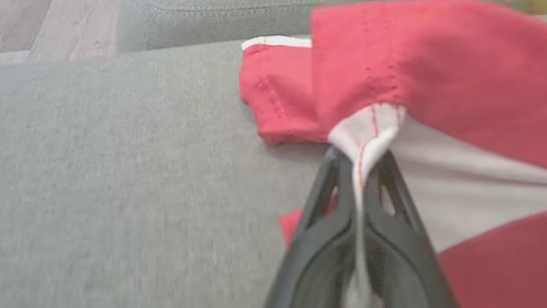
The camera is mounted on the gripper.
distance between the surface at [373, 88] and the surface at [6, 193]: 8 inches
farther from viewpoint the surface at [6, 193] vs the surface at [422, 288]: The surface at [6, 193]
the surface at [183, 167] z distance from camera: 10 inches
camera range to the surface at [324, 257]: 3 inches
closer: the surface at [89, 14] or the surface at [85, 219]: The surface at [85, 219]
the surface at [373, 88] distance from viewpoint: 4 inches
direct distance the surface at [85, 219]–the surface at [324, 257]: 7 inches
